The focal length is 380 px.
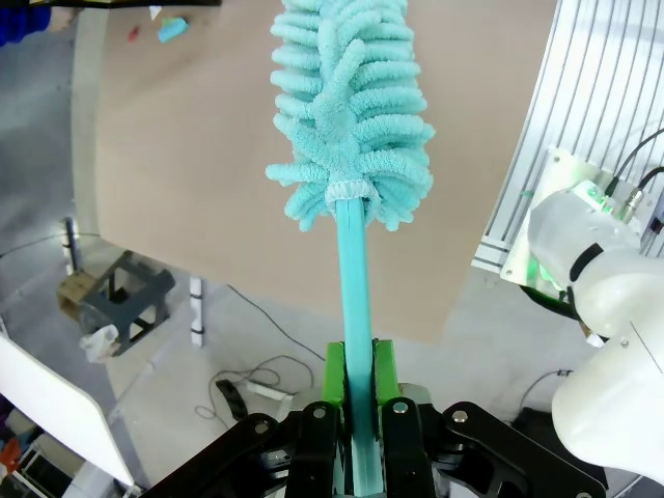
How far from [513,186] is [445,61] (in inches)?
10.54

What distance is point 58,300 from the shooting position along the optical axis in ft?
5.807

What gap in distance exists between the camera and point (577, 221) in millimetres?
450

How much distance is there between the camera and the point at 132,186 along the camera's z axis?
0.527m

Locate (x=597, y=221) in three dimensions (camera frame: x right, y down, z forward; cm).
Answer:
(35.9, -4.7, 43.0)

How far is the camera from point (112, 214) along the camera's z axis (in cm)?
55.9

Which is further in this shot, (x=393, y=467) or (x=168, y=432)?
(x=168, y=432)

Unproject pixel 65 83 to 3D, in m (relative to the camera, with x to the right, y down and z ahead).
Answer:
(-1.358, -0.868, 1.409)

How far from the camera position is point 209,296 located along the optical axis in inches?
68.67

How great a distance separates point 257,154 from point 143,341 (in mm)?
2033

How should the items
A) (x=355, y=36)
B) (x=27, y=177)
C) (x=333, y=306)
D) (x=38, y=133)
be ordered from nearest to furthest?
(x=355, y=36) → (x=333, y=306) → (x=38, y=133) → (x=27, y=177)

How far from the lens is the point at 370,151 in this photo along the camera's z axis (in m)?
0.124

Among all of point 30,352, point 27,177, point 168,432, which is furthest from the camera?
point 30,352

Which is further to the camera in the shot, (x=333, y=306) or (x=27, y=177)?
(x=27, y=177)

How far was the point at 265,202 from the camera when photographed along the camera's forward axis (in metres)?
0.495

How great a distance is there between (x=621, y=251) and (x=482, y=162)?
20.3 cm

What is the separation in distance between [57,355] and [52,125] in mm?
2024

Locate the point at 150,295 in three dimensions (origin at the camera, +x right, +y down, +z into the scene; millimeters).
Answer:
(-888, 189, 1665)

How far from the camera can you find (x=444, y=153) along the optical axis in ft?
1.383

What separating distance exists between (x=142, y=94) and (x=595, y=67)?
684 millimetres

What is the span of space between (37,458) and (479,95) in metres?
6.930

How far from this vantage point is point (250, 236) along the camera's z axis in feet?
1.713

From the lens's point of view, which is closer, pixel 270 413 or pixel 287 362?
pixel 287 362
